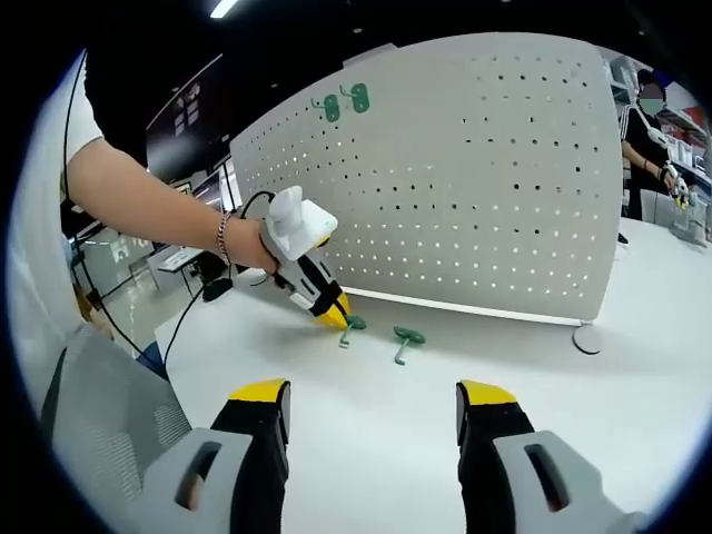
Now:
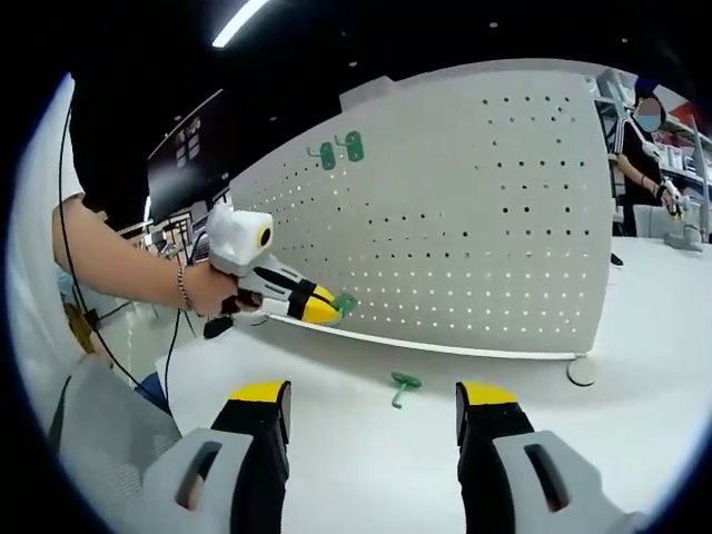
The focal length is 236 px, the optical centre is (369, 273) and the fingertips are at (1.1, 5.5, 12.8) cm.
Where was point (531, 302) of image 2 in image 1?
[538, 260]
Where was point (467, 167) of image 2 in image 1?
[473, 122]
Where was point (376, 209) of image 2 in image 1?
[379, 161]
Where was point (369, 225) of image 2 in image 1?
[373, 176]
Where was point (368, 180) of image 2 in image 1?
[373, 131]
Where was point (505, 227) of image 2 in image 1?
[514, 181]
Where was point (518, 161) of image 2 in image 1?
[528, 118]
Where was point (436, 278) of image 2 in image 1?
[441, 231]
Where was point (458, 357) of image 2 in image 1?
[463, 315]
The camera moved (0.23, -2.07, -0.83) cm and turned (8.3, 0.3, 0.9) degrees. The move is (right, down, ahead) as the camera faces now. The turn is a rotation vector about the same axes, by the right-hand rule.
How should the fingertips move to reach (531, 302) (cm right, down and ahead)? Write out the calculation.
Same point in image 1: (538, 260)
Lens distortion: too large to triangulate
Estimated depth ≈ 24.3 cm
Right of the camera ≈ 20.3 cm
Down from the camera ≈ 3.6 cm
From the fingertips = (right, down, depth) − fingertips = (20.3, 3.6, 24.3) − (1.1, 5.5, 12.8) = (19.2, -1.9, 11.5) cm
If I closed now, would that point be between the fingertips? no
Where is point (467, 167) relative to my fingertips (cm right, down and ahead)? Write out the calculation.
Same point in image 1: (473, 122)
Lens distortion: too large to triangulate
Estimated depth ≈ 23.2 cm
Right of the camera ≈ 11.2 cm
Down from the camera ≈ -12.1 cm
From the fingertips = (right, down, depth) − fingertips = (11.2, -12.1, 23.2) − (1.1, 5.5, 12.8) = (10.1, -17.6, 10.4) cm
If I closed now, would that point be between the fingertips? no
